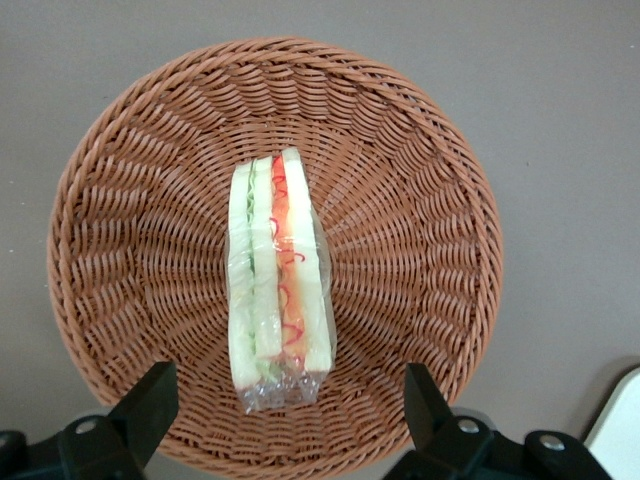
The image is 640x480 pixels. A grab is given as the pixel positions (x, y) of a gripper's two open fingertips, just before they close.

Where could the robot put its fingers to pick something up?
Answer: [[213, 319], [339, 265]]

